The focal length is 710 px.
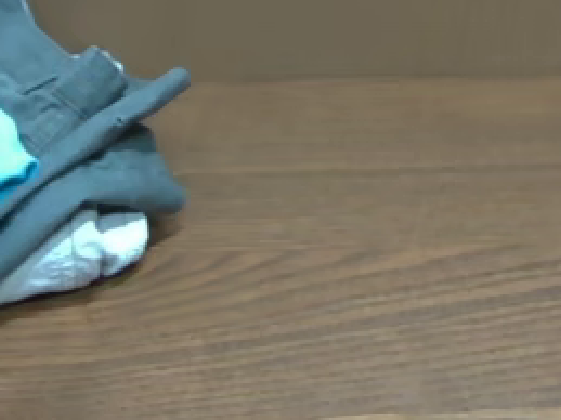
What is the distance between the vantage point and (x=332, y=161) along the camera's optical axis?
19.58 inches

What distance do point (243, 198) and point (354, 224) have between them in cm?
7.3

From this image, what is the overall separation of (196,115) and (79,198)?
0.701ft

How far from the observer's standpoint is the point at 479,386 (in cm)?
33.0

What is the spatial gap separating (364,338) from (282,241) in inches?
3.49

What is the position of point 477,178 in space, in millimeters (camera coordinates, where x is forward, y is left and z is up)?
(482, -134, 22)

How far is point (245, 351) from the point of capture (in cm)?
34.3

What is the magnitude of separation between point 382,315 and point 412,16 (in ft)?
1.04

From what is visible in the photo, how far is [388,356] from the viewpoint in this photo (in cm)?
34.3

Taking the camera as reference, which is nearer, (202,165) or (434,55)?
(202,165)

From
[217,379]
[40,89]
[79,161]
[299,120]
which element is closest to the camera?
[217,379]

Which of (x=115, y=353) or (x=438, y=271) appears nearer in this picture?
(x=115, y=353)

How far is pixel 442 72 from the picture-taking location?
0.62 meters

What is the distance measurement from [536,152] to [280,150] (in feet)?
0.61

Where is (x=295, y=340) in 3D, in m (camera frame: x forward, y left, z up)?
(0.350, -0.007, -0.064)

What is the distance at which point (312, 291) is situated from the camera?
381 mm

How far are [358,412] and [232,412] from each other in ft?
0.18

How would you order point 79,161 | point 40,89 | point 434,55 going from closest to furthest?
point 79,161 → point 40,89 → point 434,55

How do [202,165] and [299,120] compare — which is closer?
[202,165]

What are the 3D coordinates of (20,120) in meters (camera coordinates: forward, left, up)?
(0.396, 0.149, 0.052)

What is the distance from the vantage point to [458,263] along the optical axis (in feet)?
1.33

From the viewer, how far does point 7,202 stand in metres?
0.34

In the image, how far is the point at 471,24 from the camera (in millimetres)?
601
